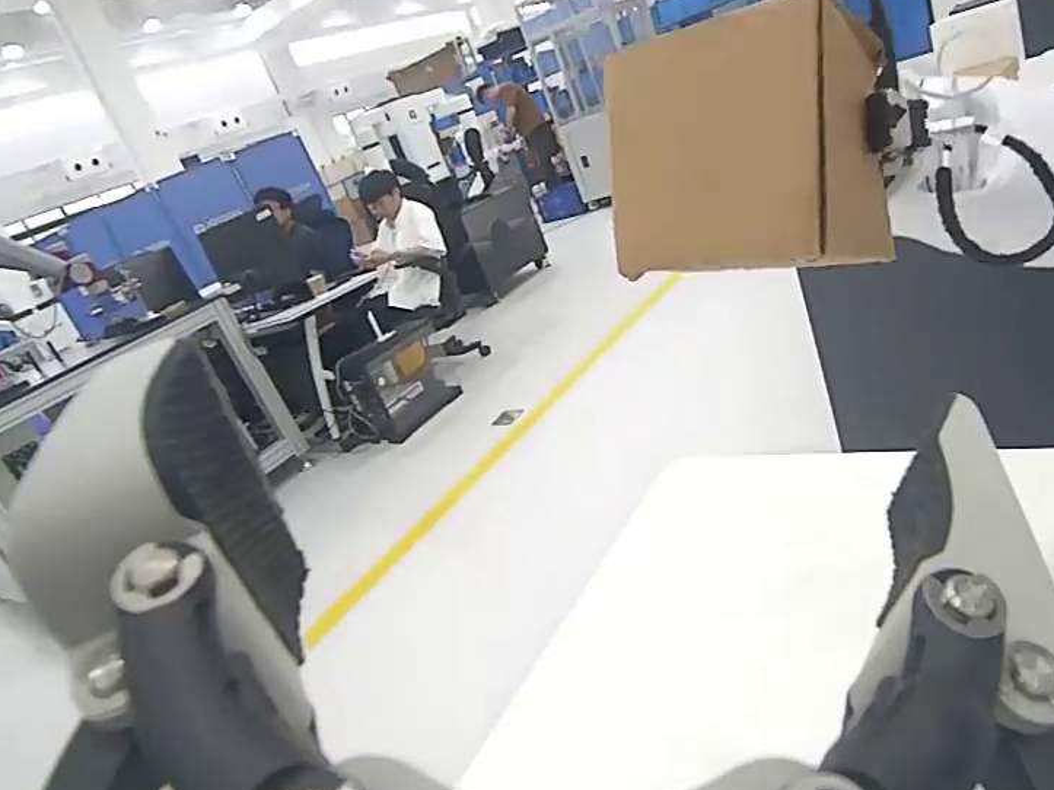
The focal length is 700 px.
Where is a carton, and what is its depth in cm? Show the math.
Location: (741, 146)
Endpoints: (735, 10), (755, 268)
Size in pixels = sqrt((755 - 735)^2 + (268 - 10)^2) = 259 px
Actual size: about 8.0 cm
Distance from the camera = focal length * actual size / size in pixels = 700 * 8.0 / 259 = 21.6 cm
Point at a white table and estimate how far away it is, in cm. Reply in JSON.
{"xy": [836, 604], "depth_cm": 68.8}
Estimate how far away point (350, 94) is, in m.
6.411
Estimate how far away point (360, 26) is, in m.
6.664
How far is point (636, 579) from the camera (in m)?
0.826
